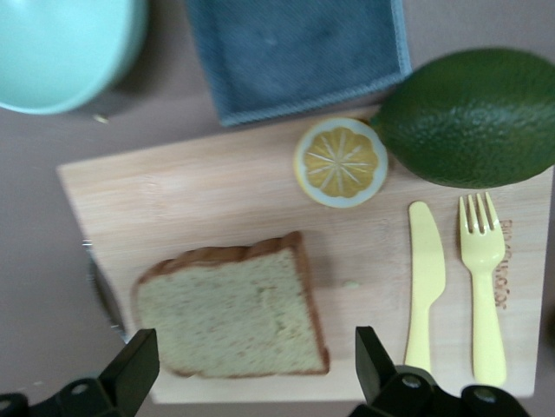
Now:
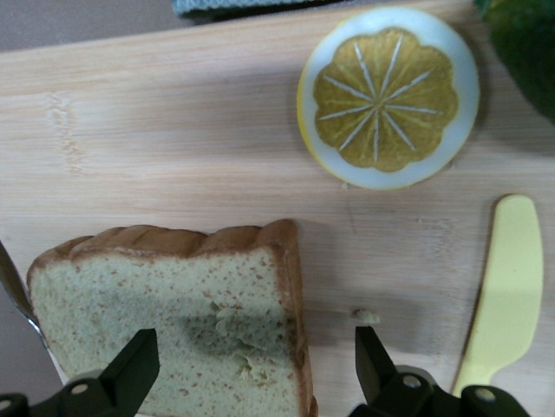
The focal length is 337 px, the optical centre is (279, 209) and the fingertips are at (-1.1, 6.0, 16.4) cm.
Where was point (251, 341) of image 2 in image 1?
[283, 308]
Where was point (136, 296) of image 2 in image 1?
[207, 291]
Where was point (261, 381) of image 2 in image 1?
[291, 335]
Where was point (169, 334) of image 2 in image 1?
[230, 314]
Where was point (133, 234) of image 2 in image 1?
[202, 253]
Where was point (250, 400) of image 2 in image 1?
[286, 351]
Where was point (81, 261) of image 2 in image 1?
[172, 274]
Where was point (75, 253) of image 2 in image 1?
[167, 269]
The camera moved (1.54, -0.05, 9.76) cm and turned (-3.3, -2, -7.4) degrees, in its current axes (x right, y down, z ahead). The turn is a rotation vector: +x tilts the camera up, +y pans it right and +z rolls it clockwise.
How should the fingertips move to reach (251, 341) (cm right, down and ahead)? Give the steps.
Match in image 1: (283, 308)
Lens distortion: small
Corrected for the turn = (283, 308) rotated by (3.3, 2, 7.4) degrees = (283, 288)
Parallax in y = 288 - 341 = -53 px
Pixels from centre = 288 - 209 = 79 px
Depth = (focal length * move down - pixels from centre * move ahead) / parallax = (337 * (-0.05) - 79 * 9.76) / (-53) = (-16.85 - 771.04) / (-53) = -787.89 / (-53) = 14.9 cm
Right of the camera = (x - centre x) * depth / focal length = (251 - 279) * 14.9 / 337 = -1.2 cm
Down from the camera = (y - centre y) * depth / focal length = (341 - 209) * 14.9 / 337 = 5.8 cm
From the fingertips = (right, down, depth) - fingertips = (-1.2, 5.8, 14.9) - (-1.1, 6.0, 16.4) = (-0.1, -0.2, -1.5) cm
Is that point where the fingertips would close? yes
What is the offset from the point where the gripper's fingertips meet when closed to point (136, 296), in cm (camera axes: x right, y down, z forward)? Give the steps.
Match in image 1: (207, 291)
Lens distortion: small
Corrected for the turn = (207, 291) rotated by (3.3, 2, 7.4) degrees = (211, 261)
Parallax in x = 211 - 136 = 75 px
Pixels from centre = 211 - 279 = -68 px
Depth = (focal length * move right - pixels from centre * move ahead) / parallax = (337 * 1.54 - (-68) * 9.76) / 75 = (518.98 - (-663.68)) / 75 = 1182.66 / 75 = 15.8 cm
Right of the camera = (x - centre x) * depth / focal length = (136 - 279) * 15.8 / 337 = -6.7 cm
Down from the camera = (y - centre y) * depth / focal length = (296 - 209) * 15.8 / 337 = 4.1 cm
From the fingertips = (right, down, depth) - fingertips = (-6.7, 4.1, 15.8) - (-1.1, 6.0, 16.4) = (-5.6, -1.9, -0.6) cm
Is that point where the fingertips would close? no
